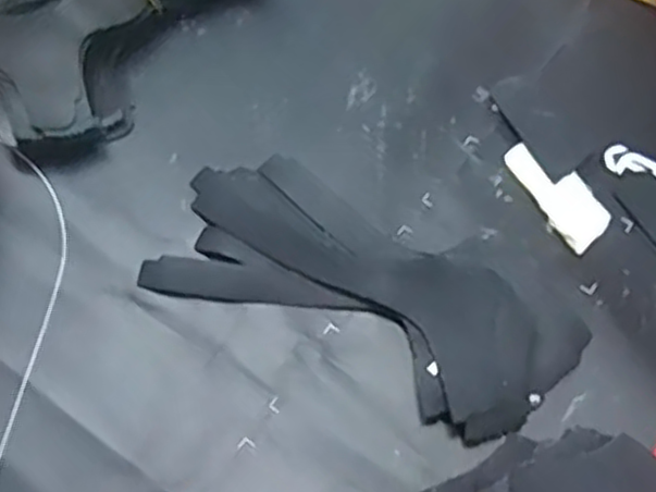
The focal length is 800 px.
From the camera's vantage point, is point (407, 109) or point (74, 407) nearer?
point (74, 407)

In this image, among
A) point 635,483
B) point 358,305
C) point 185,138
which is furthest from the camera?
point 185,138

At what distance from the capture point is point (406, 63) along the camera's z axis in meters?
0.480

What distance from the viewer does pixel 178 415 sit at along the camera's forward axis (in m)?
0.376

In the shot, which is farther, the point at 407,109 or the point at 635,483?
the point at 407,109

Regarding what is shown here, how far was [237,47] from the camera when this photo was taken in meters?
0.491

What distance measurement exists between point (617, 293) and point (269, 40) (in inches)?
9.90

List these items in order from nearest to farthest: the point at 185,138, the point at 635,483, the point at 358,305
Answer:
1. the point at 635,483
2. the point at 358,305
3. the point at 185,138

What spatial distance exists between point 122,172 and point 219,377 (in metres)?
0.135

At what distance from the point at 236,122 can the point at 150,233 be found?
0.088m

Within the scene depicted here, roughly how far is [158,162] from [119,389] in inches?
5.25

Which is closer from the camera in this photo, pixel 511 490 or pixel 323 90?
pixel 511 490

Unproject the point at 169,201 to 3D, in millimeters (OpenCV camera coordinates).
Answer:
(-86, -24, 431)

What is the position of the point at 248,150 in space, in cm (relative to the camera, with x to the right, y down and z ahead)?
(-4.5, -5.4, 45.2)

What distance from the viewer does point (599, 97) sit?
474 millimetres

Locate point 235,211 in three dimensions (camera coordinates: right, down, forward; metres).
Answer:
(-0.050, -0.018, 0.425)

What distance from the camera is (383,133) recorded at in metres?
0.458

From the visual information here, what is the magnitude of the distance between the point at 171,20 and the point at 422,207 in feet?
0.645

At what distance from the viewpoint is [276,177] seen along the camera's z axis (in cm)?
43.2

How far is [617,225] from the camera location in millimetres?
434

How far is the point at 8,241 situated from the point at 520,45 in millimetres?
319

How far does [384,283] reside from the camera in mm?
404

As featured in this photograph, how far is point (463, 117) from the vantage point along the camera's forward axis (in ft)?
1.528
